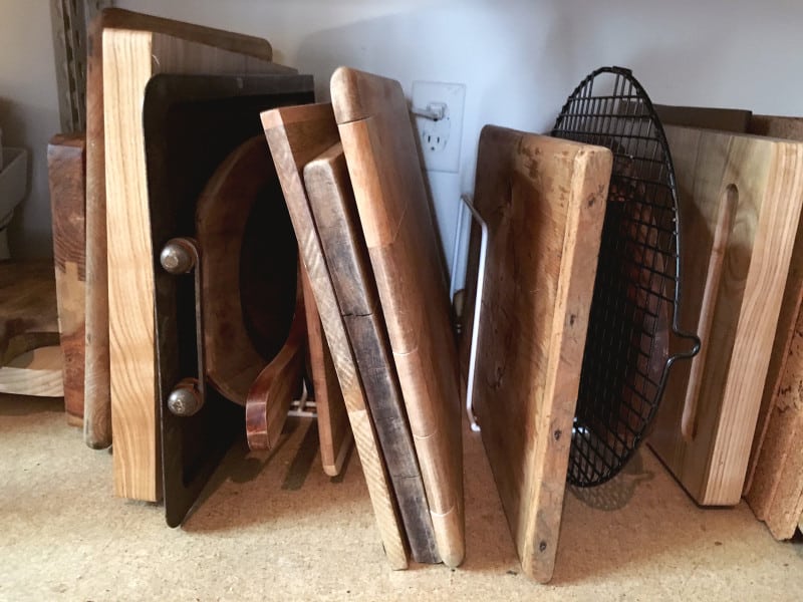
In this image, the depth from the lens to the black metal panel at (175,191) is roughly 26.1 in.
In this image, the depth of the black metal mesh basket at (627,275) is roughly 30.1 in.
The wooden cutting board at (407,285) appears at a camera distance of 24.9 in.
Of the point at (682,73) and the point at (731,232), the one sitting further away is the point at (682,73).
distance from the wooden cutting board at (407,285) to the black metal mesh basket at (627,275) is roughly 9.5 in
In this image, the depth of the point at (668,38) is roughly 39.5 in.
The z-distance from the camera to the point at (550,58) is 39.9 in.
